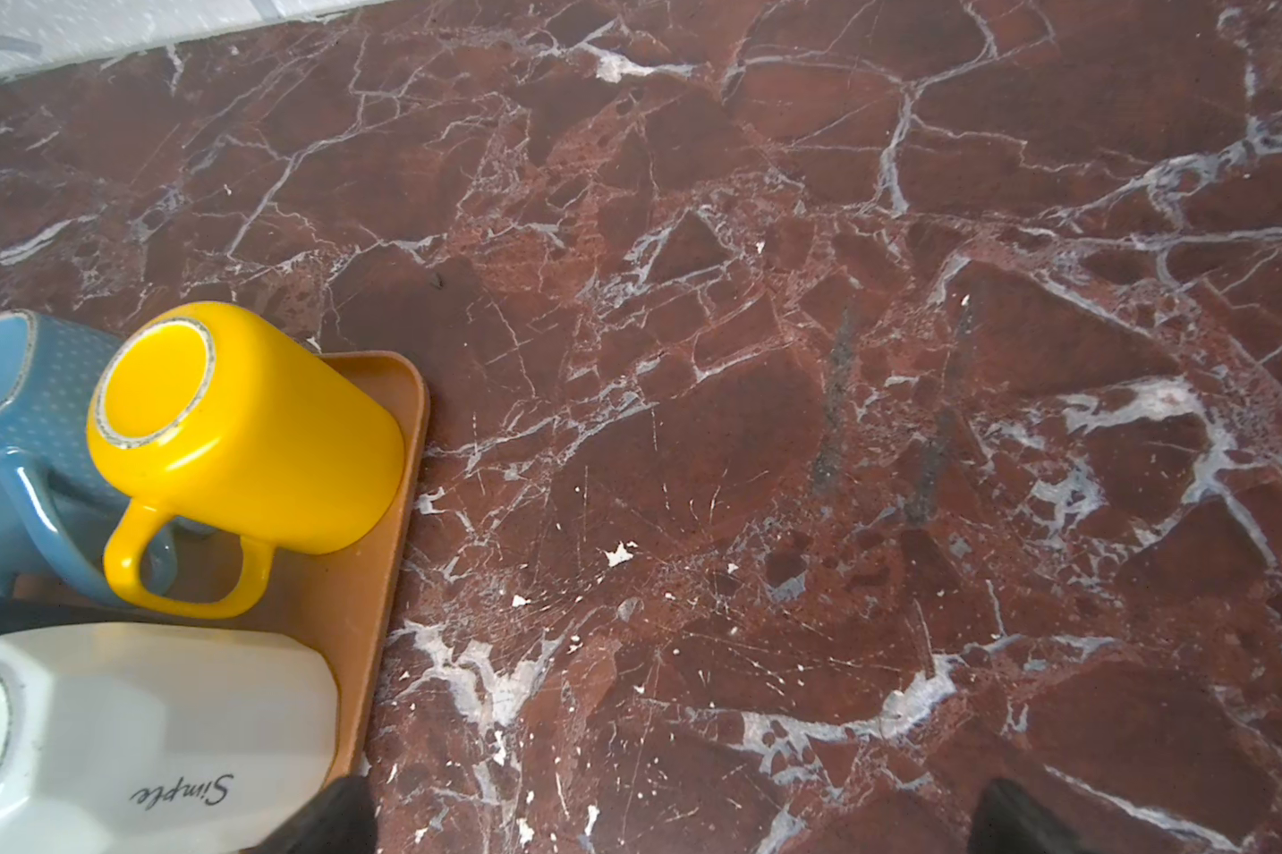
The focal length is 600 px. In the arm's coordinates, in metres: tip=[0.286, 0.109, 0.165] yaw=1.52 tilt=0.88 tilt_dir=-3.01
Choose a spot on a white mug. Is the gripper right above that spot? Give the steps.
White mug: at (106, 756)
Going straight down, the gripper lands at: (746, 759)
Offset right in the image: about -0.182 m
Offset up in the image: about 0.005 m
Image right, in the arm's axes = (cos(yaw), sin(yaw)) = (cos(1.52), sin(1.52)) = (0.051, 0.999)
Image up, in the arm's axes = (-sin(yaw), cos(yaw)) = (-0.999, 0.051)
Move = offset right * image right + offset up * image up = -0.182 * (0.051, 0.999) + 0.005 * (-0.999, 0.051) = (-0.014, -0.182) m
Target = tip + move = (0.286, 0.109) + (-0.014, -0.182) = (0.272, -0.073) m
Length of the move = sqrt((-0.014)^2 + (-0.182)^2) = 0.183 m
Lined up (within 0.02 m)? 0.183 >= 0.02, so no
